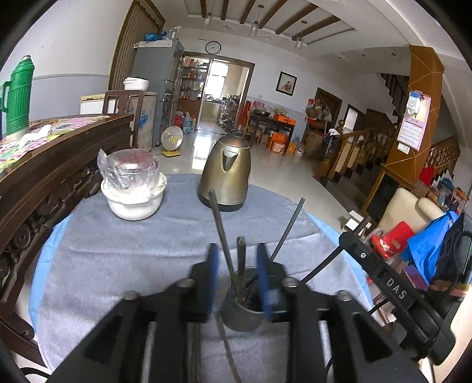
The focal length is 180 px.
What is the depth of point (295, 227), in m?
0.571
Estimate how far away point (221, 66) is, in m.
3.265
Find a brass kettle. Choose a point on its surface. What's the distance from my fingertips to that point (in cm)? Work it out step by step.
Where the fingertips would meet: at (235, 249), depth ≈ 13.1 cm
Brass kettle: at (227, 169), depth ≈ 49.3 cm
Forward = object depth - fingertip depth = 49.3 - 13.1 = 36.2 cm
Right of the fingertips ≈ -2.3 cm
Down from the fingertips ≈ -12.4 cm
Straight-line distance = sqrt(forward^2 + right^2 + down^2) = sqrt(36.2^2 + (-2.3)^2 + (-12.4)^2) = 38.3 cm
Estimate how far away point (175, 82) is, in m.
2.456
